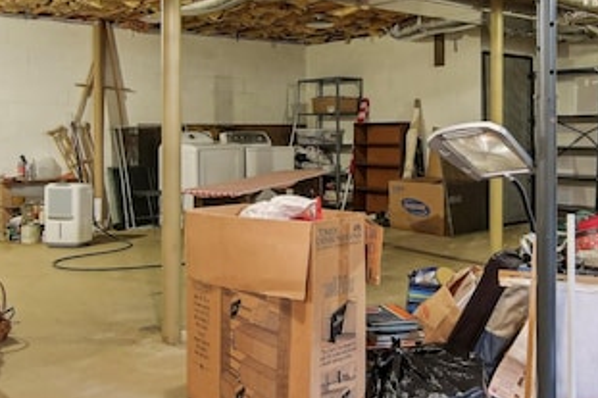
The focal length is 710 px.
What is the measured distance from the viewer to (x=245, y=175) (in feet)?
25.8

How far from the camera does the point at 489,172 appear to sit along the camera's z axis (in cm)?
220

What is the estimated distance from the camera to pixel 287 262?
2126 mm

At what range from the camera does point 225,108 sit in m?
9.17

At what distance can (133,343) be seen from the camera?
4091 millimetres

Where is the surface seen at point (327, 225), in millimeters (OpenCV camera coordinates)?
(90, 76, 2113)

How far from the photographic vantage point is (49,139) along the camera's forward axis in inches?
318

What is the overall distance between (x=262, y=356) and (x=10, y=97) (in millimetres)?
6412

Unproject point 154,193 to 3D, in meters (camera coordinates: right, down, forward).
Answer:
(-1.54, -0.09, 8.22)

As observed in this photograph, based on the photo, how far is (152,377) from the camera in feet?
11.6

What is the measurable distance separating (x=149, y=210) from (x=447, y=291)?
6055mm

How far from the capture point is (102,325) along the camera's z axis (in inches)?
176

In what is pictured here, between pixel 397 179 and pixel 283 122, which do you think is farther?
pixel 283 122

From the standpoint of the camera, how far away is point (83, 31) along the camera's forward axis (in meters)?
8.16

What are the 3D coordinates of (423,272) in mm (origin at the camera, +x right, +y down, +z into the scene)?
(678, 392, 3820)

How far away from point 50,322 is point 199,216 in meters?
2.51

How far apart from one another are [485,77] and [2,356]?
5237 mm

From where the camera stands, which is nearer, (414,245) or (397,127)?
(414,245)

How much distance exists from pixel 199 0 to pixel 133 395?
4361 mm

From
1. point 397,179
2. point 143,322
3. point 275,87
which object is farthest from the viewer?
point 275,87

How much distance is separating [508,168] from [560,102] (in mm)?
5794

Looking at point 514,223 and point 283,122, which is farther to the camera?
point 283,122

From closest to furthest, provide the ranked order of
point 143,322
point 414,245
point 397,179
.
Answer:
point 143,322 → point 414,245 → point 397,179
